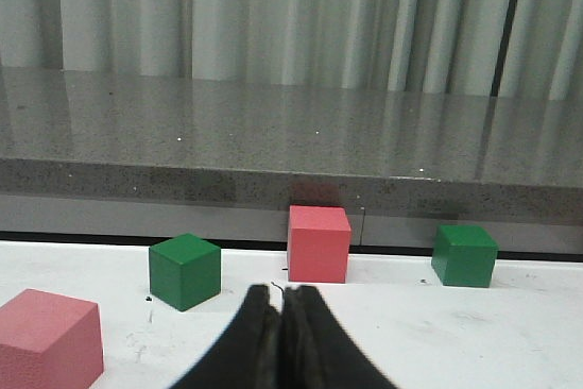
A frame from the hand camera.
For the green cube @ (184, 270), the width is 6 centimetres.
